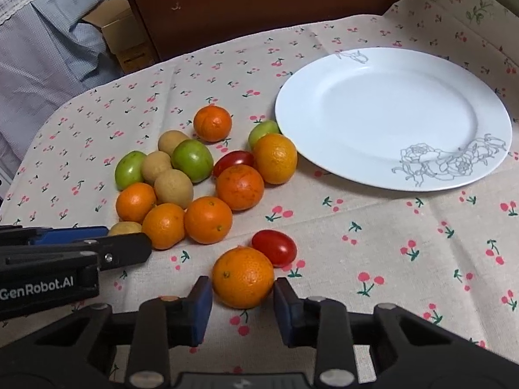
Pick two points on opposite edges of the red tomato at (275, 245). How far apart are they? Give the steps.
Real size ≈ 2.6 cm
Edge pixels: (259, 231), (292, 261)
Size in pixels = √((292 − 259)² + (261 − 231)²) = 45 px
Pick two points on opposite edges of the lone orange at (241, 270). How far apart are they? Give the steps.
Real size ≈ 3.3 cm
Edge pixels: (237, 246), (248, 309)
Size in pixels = √((248 − 237)² + (309 − 246)²) = 64 px
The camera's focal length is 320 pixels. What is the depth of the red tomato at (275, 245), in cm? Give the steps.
Depth = focal length × real size ÷ size in pixels = 320 × 2.6 ÷ 45 = 18.5 cm
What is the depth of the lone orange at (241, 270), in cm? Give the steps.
Depth = focal length × real size ÷ size in pixels = 320 × 3.3 ÷ 64 = 16.5 cm
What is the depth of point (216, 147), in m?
0.274
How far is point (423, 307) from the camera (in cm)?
14.4
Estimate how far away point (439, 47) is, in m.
0.298
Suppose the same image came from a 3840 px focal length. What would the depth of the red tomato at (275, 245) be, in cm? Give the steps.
Depth = focal length × real size ÷ size in pixels = 3840 × 2.6 ÷ 45 = 221.9 cm
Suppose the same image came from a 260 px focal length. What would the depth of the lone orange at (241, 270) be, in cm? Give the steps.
Depth = focal length × real size ÷ size in pixels = 260 × 3.3 ÷ 64 = 13.4 cm
